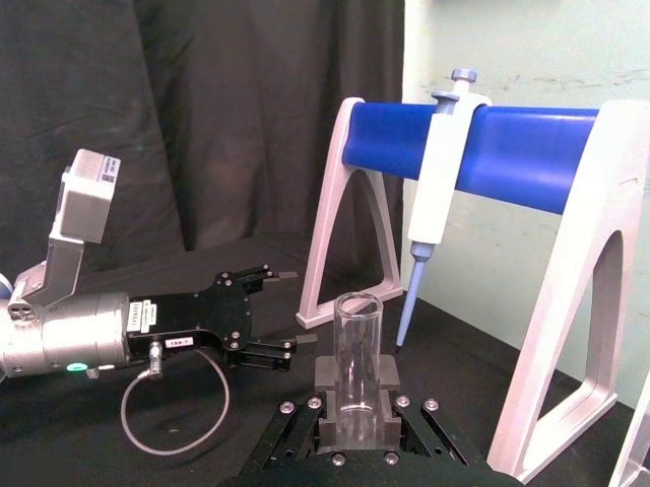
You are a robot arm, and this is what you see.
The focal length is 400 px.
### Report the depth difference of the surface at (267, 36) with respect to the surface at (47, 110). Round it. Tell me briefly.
13 centimeters farther.

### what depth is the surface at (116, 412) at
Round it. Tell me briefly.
Roughly 39 centimeters from the viewpoint.

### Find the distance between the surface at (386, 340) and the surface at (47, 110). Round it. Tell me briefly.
59 centimeters

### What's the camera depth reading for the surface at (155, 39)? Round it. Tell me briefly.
It's 63 centimeters away.

